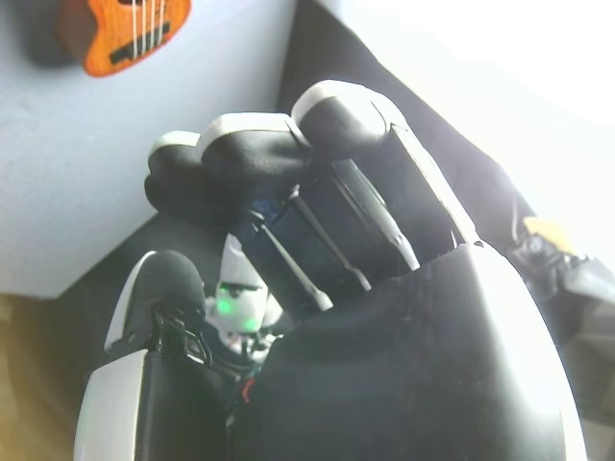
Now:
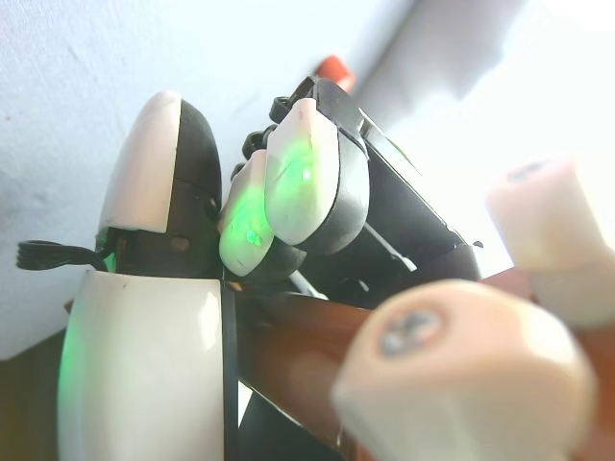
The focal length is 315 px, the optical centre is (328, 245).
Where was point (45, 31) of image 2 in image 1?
out of view
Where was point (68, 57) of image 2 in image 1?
out of view
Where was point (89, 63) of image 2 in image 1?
out of view
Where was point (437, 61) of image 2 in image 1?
out of view
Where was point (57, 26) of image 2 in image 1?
out of view
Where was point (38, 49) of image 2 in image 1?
out of view
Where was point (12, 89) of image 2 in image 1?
out of view
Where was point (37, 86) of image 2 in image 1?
out of view
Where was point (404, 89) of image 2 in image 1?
out of view
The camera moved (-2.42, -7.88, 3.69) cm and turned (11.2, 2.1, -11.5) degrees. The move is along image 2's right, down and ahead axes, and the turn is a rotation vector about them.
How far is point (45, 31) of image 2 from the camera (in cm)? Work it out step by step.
Match in image 1: out of view, so can't triangulate
Depth by eye ~ 16.7 cm
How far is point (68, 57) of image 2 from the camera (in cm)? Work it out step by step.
Match in image 1: out of view, so can't triangulate
Depth by eye ~ 18.6 cm
